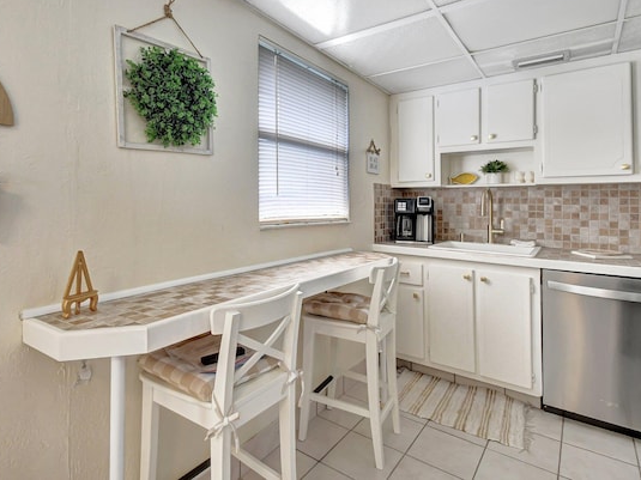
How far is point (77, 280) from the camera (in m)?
1.208
